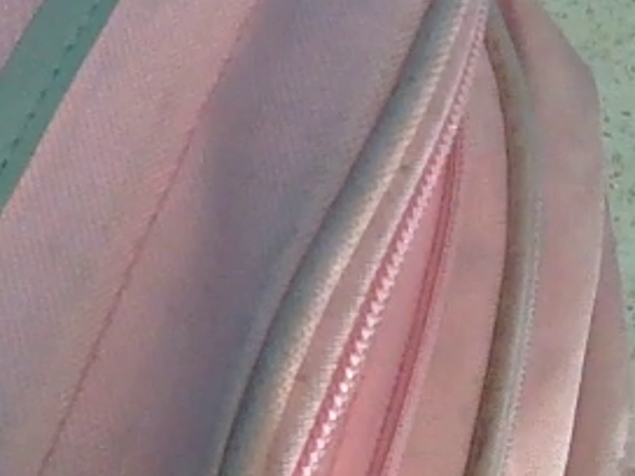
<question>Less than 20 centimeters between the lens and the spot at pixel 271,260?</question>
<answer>Yes.</answer>
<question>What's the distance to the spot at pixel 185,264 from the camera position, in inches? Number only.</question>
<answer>4.6</answer>
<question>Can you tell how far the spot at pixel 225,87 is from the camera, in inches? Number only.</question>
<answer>5.0</answer>
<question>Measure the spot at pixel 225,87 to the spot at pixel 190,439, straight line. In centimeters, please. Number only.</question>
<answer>4.9</answer>
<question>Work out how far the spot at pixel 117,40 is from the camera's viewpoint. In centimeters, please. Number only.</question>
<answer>12.4</answer>
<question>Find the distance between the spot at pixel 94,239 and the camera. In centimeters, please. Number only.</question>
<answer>11.8</answer>
